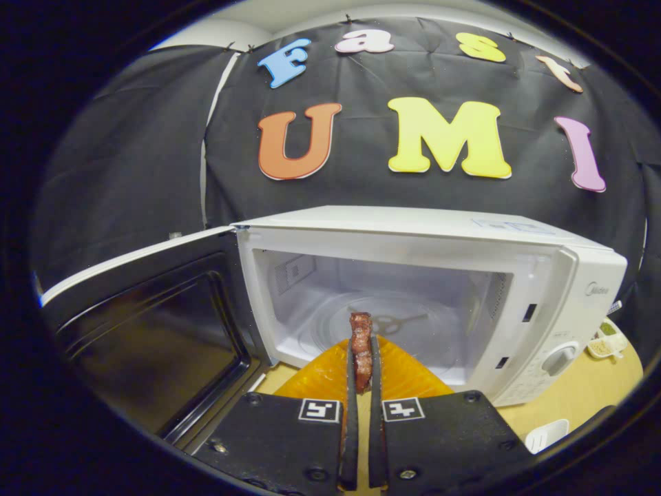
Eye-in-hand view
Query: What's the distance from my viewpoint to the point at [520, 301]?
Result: That's 14.1 cm.
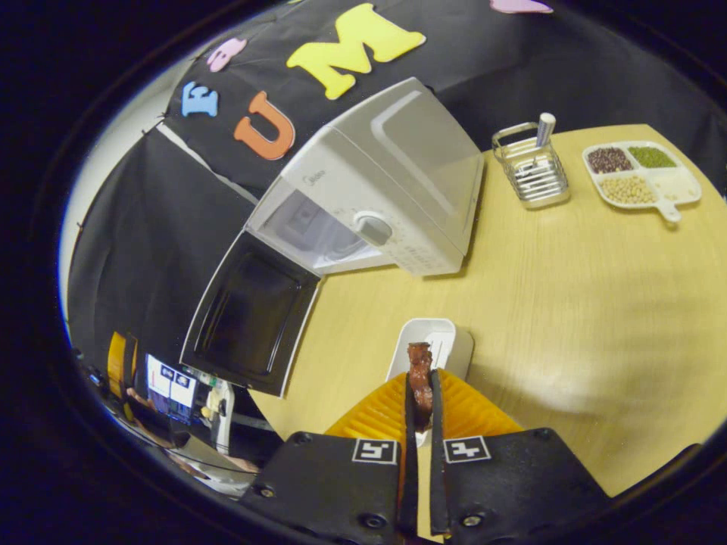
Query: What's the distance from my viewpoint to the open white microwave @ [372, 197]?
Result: That's 21.9 cm.
